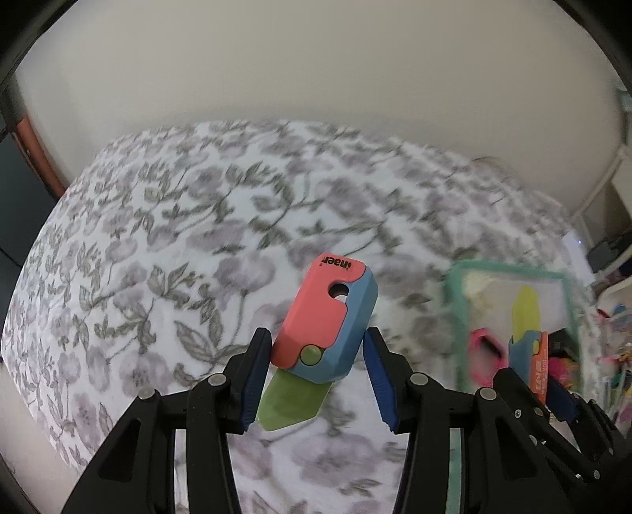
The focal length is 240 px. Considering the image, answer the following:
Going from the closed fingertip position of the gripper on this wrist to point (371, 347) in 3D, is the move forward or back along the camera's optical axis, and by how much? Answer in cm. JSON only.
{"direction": "back", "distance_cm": 2.4}

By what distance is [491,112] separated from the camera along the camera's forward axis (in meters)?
0.293

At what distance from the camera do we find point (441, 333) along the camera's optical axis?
22.4 cm

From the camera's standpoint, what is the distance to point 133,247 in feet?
0.889

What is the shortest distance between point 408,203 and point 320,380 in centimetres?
27.2

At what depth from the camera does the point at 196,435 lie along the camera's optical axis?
5.1cm

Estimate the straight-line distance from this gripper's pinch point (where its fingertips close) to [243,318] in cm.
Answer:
12.3

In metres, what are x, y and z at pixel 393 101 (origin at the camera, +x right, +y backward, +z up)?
(0.144, -0.348, 0.312)

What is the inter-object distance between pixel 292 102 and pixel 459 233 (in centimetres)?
38.4

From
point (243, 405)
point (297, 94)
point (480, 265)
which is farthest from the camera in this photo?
point (297, 94)

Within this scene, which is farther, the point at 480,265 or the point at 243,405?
the point at 480,265

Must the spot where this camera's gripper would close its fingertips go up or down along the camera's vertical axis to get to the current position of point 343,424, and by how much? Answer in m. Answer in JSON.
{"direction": "down", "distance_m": 0.101}

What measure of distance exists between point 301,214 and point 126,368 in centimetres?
28.0

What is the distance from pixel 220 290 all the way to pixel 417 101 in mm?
448

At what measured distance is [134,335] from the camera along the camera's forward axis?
8.44 inches

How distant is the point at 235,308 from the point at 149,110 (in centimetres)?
60.5

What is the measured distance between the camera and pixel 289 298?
9.49 inches

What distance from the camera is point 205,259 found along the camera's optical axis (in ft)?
0.853

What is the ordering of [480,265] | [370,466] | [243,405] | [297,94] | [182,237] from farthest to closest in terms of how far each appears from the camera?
[297,94]
[182,237]
[480,265]
[370,466]
[243,405]

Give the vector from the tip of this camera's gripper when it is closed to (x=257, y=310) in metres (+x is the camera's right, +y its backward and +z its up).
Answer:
(-0.057, -0.105, -0.004)

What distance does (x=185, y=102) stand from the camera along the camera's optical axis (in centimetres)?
40.3

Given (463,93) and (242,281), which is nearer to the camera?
(242,281)

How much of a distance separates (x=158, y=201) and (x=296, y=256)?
249 mm

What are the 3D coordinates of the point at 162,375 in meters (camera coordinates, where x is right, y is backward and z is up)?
(-0.157, -0.197, -0.106)

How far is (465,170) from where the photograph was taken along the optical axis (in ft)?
1.156

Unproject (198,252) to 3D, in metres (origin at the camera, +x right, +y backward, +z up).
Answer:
(-0.139, -0.264, 0.022)

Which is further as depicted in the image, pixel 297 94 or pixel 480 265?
pixel 297 94
